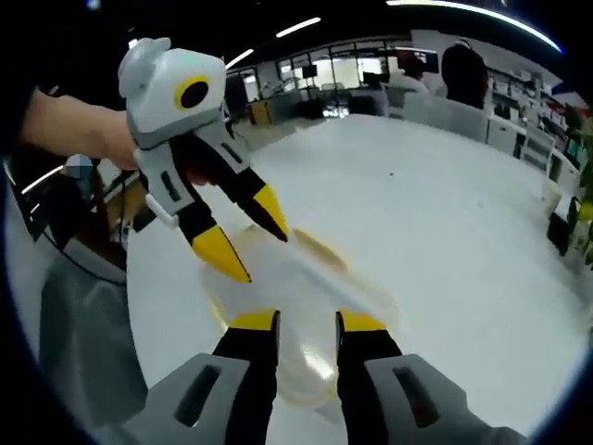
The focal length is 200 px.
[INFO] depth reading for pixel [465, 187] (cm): 32.3
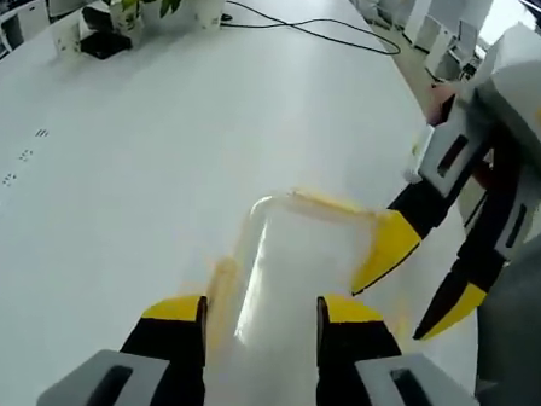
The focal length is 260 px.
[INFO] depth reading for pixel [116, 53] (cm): 37.1
